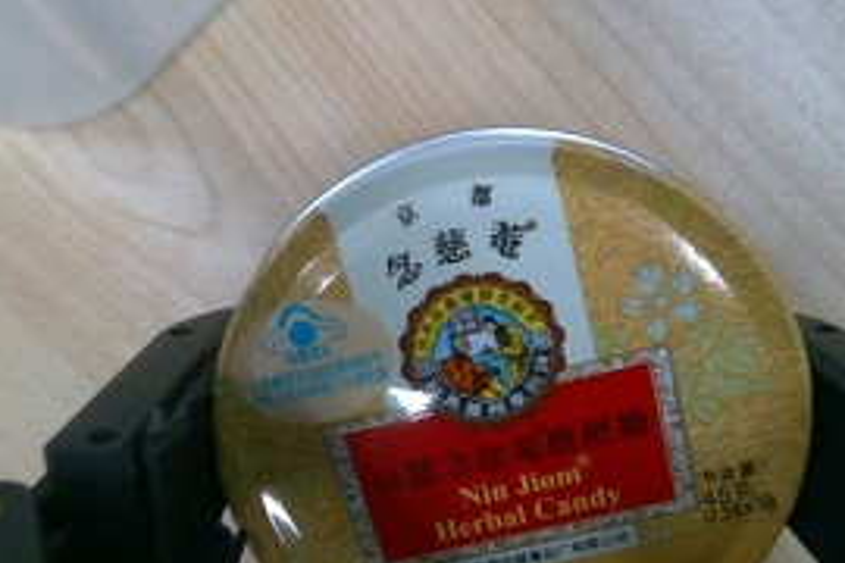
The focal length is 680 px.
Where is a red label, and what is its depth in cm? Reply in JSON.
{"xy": [461, 486], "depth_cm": 7.0}
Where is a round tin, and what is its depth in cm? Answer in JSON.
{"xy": [511, 383], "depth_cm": 6.7}
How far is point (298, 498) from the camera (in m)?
0.07
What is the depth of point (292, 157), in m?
0.11
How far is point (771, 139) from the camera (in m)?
0.10
